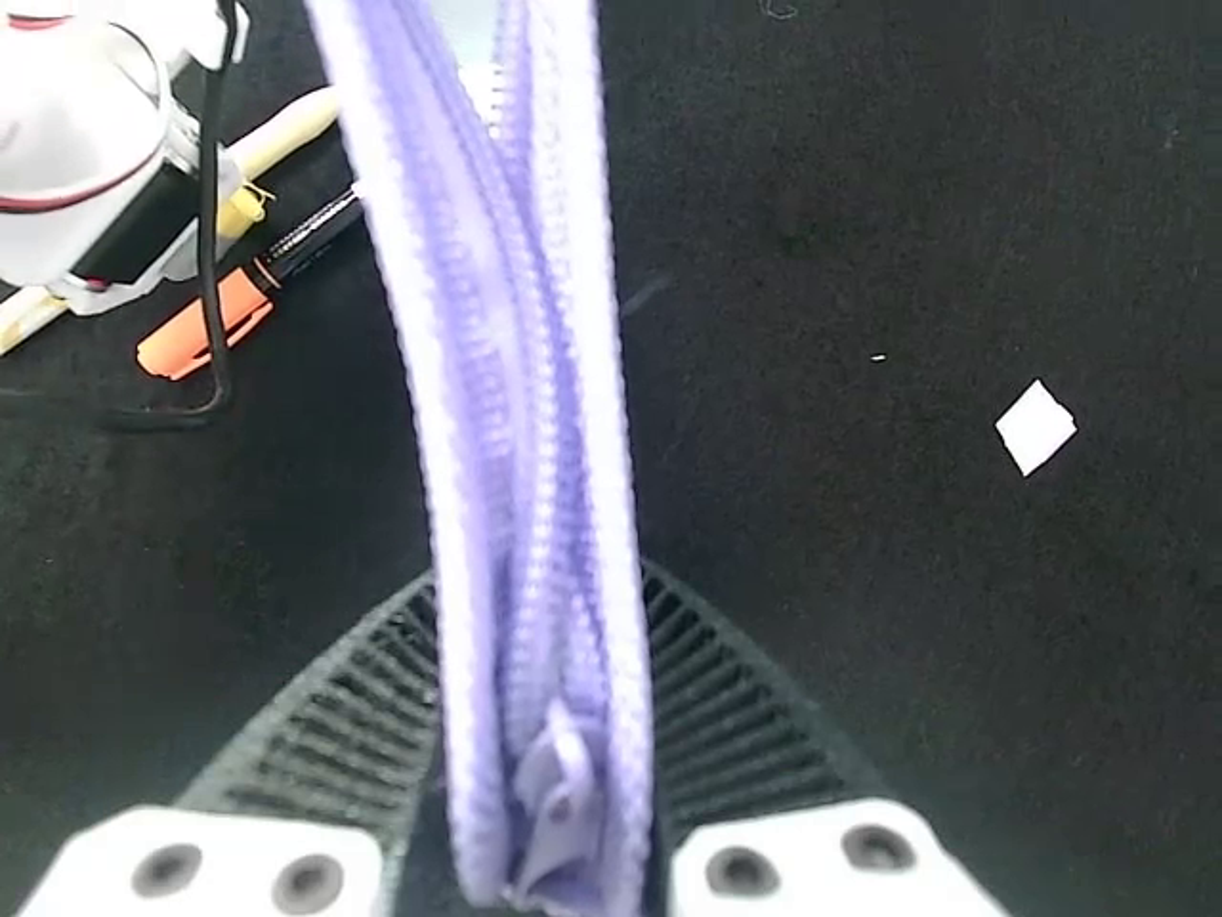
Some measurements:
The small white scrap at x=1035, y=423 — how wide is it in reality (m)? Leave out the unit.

0.023

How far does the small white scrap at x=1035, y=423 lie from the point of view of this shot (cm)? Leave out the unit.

27.5

